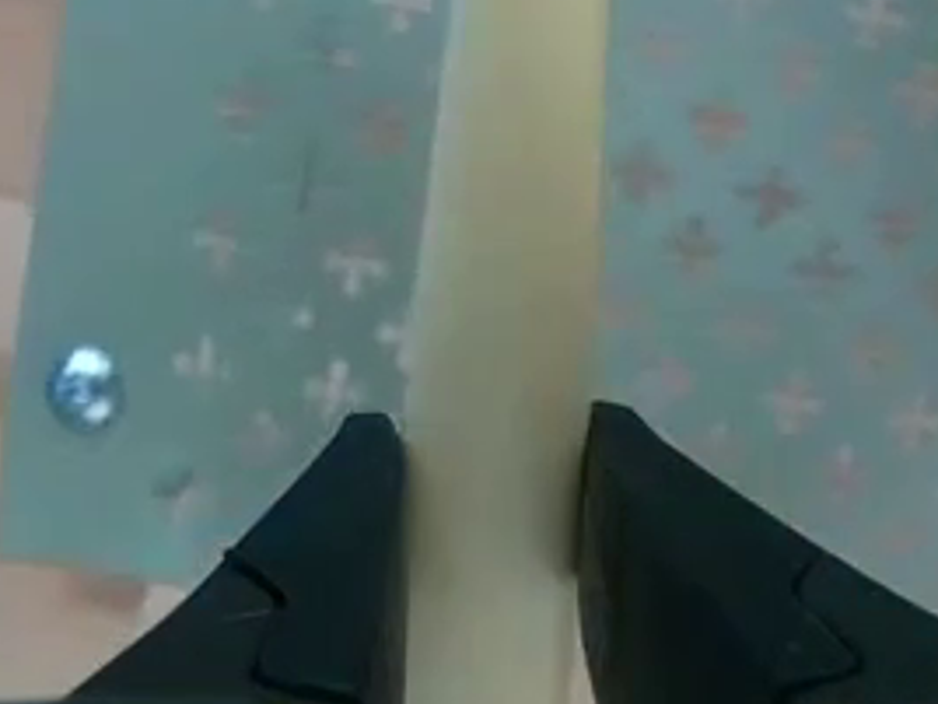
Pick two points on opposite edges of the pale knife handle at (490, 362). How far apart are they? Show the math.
Actual size ≈ 1.6 cm
Endpoints: (406, 356), (588, 370)
Size in pixels = √((588 - 406)² + (370 - 356)²) = 183 px
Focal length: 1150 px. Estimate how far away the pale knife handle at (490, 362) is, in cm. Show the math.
Depth = focal length · actual size / size in pixels = 1150 · 1.6 / 183 = 10.1 cm
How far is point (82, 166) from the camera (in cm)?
13.7
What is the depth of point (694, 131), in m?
0.14
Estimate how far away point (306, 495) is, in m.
0.09
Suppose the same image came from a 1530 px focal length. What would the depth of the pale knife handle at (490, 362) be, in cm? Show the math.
Depth = focal length · actual size / size in pixels = 1530 · 1.6 / 183 = 13.4 cm
